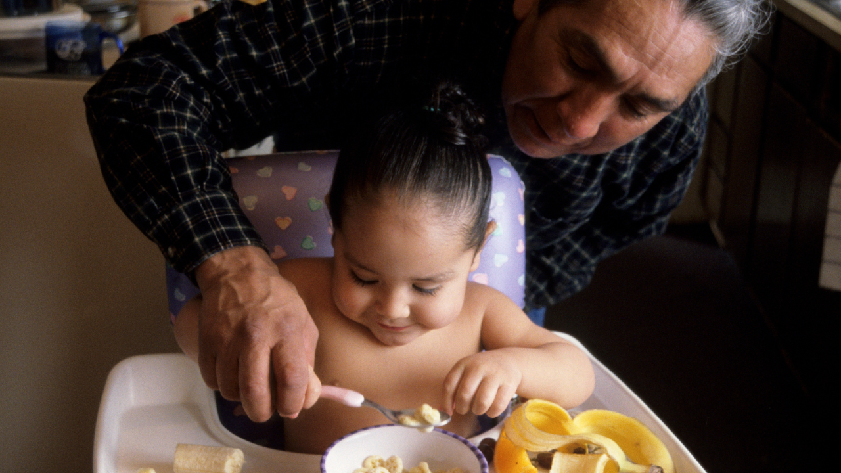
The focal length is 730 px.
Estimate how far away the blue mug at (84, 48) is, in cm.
145.6
